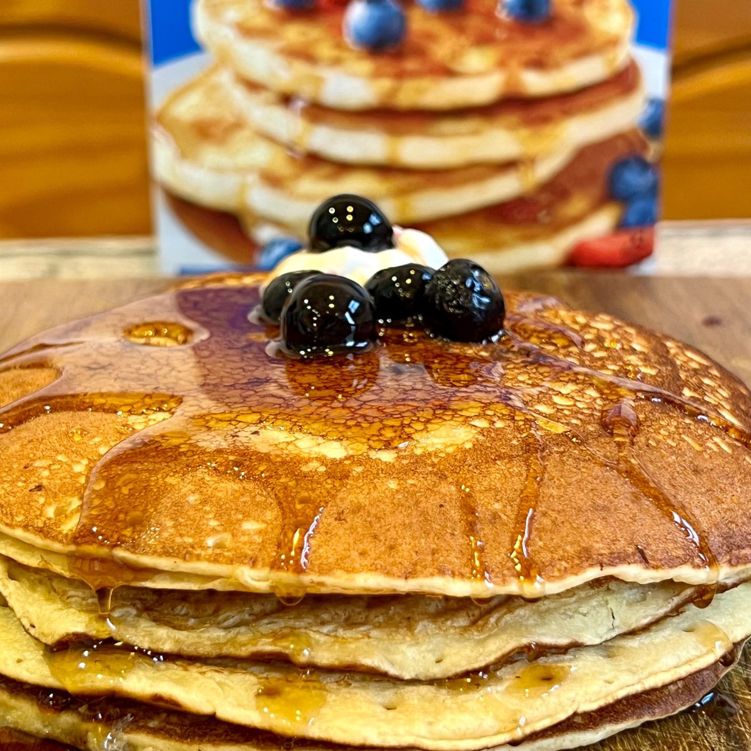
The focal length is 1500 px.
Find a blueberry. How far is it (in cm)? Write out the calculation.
Position in the image: (327, 318)
Edge pixels: (281, 326), (374, 308)
Apparent span = √((374 - 281)² + (326 - 308)²) = 95 px
Real span ≈ 1.4 cm
Distance from the camera = focal length × real span / apparent span = 1500 × 1.4 / 95 = 22.1 cm
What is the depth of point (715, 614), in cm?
21.2
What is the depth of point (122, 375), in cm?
22.1
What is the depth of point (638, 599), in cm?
20.6
